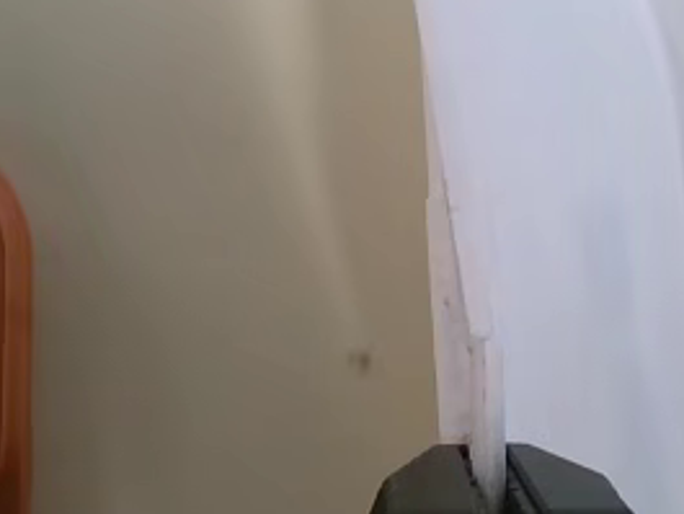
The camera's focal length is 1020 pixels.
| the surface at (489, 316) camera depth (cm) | 9.3 |
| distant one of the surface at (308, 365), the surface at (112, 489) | surface at (308, 365) |
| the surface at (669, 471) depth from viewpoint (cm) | 14.6 |
